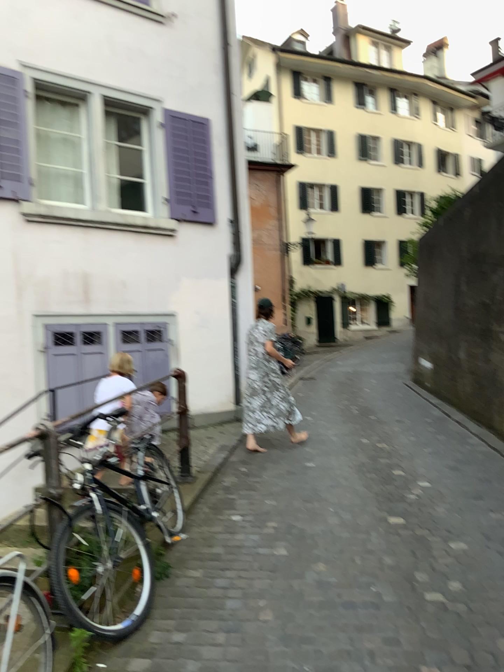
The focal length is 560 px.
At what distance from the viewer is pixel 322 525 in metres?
3.80

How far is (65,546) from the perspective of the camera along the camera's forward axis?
286 cm

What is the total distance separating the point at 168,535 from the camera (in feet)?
11.9

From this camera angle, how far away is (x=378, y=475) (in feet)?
15.7

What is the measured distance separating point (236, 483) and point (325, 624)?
214 centimetres

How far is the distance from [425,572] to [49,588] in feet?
6.53

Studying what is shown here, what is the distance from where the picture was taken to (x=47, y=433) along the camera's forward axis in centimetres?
276

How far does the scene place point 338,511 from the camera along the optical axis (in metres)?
4.03

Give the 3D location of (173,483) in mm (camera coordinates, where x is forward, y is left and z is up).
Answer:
(3938, 564, -1053)

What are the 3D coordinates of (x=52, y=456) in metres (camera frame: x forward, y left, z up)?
(2.73, 0.98, -0.60)

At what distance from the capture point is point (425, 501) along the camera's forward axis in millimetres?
4172

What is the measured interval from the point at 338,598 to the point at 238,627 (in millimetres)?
553

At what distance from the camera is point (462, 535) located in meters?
3.59

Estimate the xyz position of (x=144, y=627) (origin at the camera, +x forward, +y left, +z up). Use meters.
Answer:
(2.67, 0.52, -1.41)

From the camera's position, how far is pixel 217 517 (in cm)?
398
